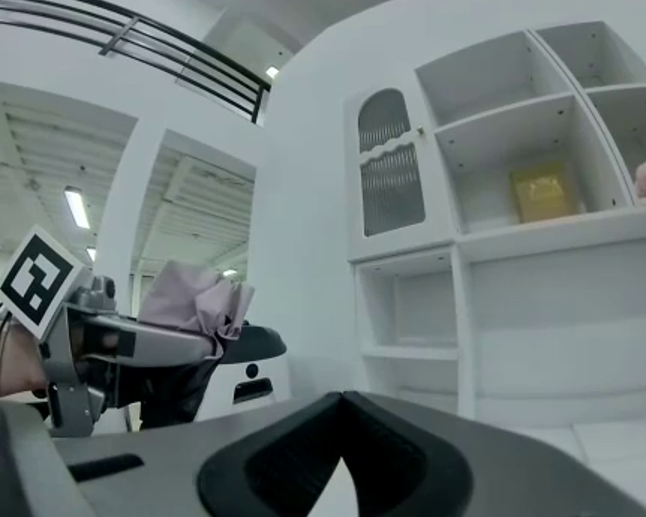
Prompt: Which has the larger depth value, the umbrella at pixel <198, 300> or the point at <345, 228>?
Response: It's the point at <345, 228>.

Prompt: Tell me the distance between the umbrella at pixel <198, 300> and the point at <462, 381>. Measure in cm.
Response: I'd say 50.4 centimeters.

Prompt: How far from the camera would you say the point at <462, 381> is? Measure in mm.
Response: Approximately 386 millimeters.

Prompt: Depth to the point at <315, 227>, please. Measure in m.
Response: I'd estimate 1.238 meters.

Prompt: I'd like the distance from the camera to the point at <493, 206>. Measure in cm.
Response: Around 60.9 centimeters.

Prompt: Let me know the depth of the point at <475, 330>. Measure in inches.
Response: The camera is 23.0 inches from the point at <475, 330>.

